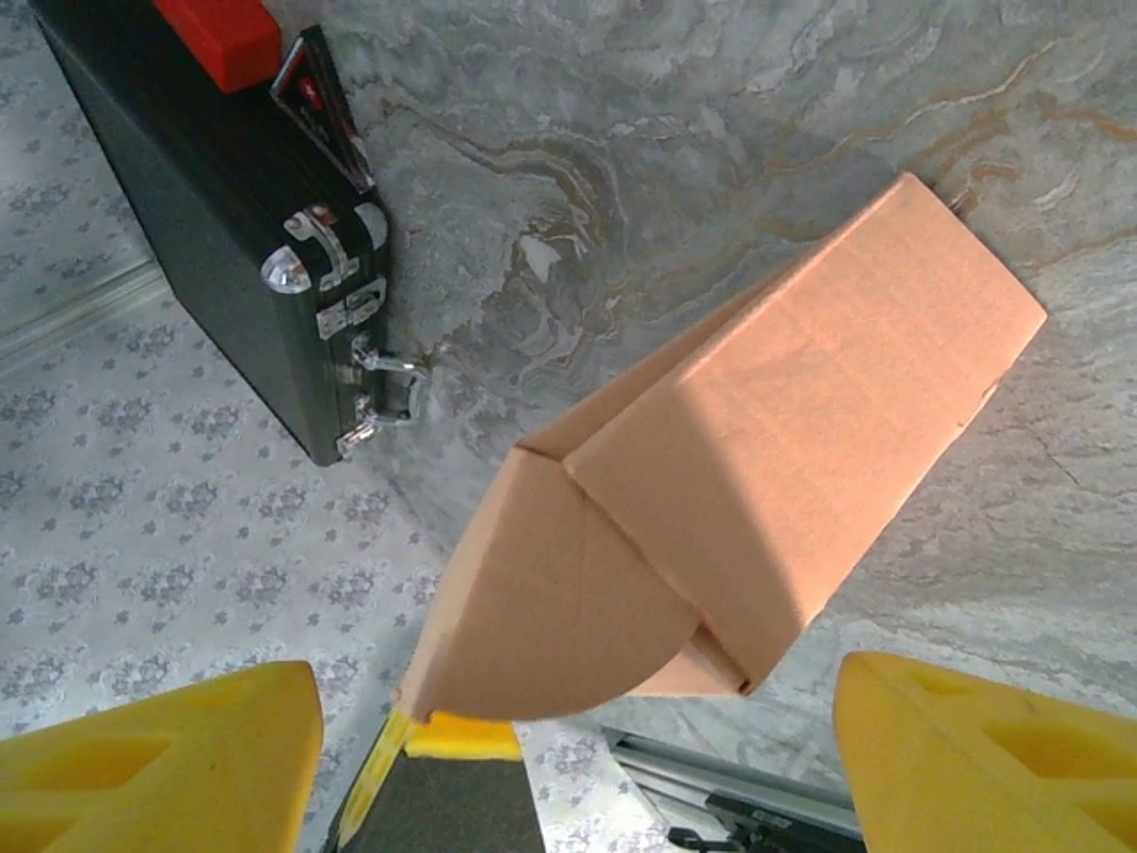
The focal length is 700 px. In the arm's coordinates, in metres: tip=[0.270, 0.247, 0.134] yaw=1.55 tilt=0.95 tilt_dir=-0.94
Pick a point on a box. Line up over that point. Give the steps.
Box: at (800, 409)
Going straight down, the gripper lands at: (668, 603)
Error right in the picture: about -0.006 m, ignoring height (the point only appears right of the landing spot because of the viewpoint)
Error up in the picture: about 0.006 m
Picture right, in the arm's axes = (cos(yaw), sin(yaw)) = (cos(1.55), sin(1.55)) = (0.021, 1.000)
Picture up, in the arm's axes = (-sin(yaw), cos(yaw)) = (-1.000, 0.021)
Move = error right * picture right + error up * picture up = -0.006 * (0.021, 1.000) + 0.006 * (-1.000, 0.021) = (-0.006, -0.006) m
Goal = tip + move = (0.270, 0.247) + (-0.006, -0.006) = (0.264, 0.241) m
Length of the move = sqrt((-0.006)^2 + (-0.006)^2) = 0.008 m
Already lined up (within 0.02 m)? 0.008 < 0.02, so yes
